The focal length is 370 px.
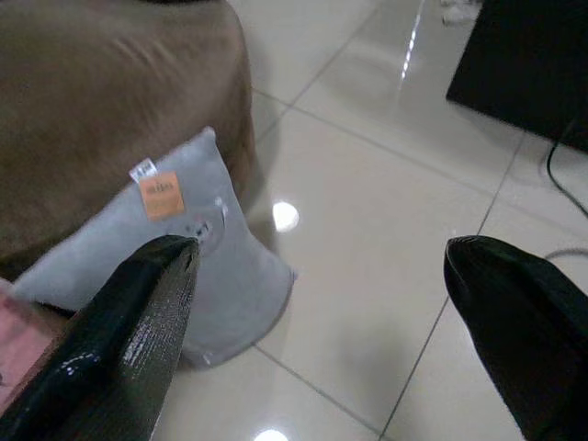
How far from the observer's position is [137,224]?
0.429 m

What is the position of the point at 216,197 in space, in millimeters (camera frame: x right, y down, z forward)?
(-93, -25, 471)

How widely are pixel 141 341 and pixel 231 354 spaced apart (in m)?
0.651

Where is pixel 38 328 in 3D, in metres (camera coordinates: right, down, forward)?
(-0.325, 0.144, 0.483)

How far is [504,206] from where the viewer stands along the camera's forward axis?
2.789 feet

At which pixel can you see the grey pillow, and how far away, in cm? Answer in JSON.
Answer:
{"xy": [231, 285], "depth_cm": 54.7}

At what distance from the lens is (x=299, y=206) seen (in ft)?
2.836

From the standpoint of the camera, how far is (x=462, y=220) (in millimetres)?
836

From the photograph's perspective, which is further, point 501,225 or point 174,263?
point 501,225

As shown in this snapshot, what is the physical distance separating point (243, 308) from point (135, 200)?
254 millimetres

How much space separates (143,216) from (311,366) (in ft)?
1.441

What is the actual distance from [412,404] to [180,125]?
0.609 m

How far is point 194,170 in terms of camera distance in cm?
44.8

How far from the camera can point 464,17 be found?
116.6 centimetres

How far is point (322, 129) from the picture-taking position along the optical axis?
0.974m

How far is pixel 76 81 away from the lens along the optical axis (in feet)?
1.671

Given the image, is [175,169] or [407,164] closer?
[175,169]

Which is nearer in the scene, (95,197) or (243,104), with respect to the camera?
(95,197)
